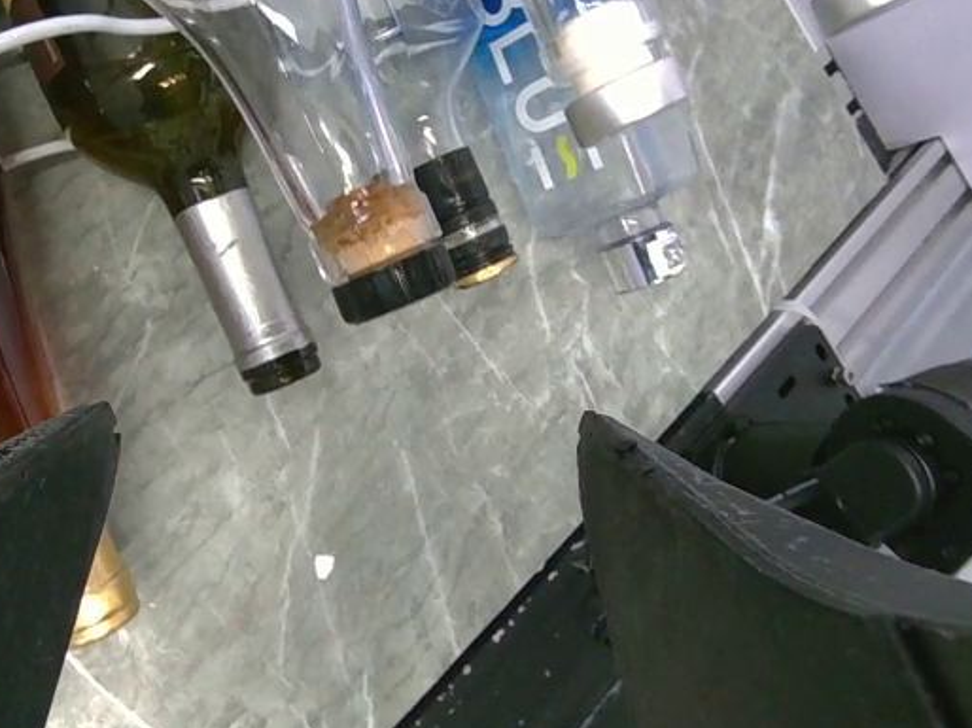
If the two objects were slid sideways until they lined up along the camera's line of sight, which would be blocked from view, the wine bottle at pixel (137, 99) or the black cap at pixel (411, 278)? The wine bottle.
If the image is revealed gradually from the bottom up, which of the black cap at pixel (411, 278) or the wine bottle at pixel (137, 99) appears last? The wine bottle.
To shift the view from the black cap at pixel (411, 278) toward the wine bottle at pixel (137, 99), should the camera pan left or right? Left.
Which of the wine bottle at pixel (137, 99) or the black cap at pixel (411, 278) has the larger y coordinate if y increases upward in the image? The wine bottle.
